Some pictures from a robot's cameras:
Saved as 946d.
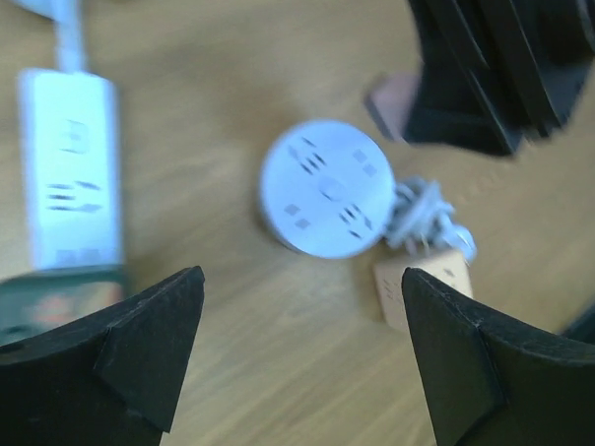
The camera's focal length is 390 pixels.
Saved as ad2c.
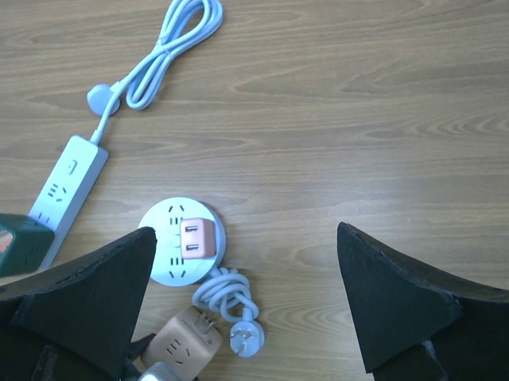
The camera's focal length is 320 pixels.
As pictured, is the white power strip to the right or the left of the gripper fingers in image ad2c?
left
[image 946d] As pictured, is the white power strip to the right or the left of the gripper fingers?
left
